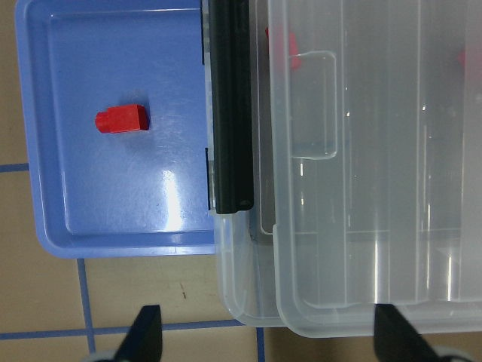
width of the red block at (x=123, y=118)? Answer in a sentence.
The physical width of the red block at (x=123, y=118) comes out to 3.1 centimeters.
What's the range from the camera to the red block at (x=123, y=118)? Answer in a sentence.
Measured from the camera, the red block at (x=123, y=118) is 42.3 centimeters away.
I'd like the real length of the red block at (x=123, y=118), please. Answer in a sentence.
The length of the red block at (x=123, y=118) is about 6.2 centimeters.
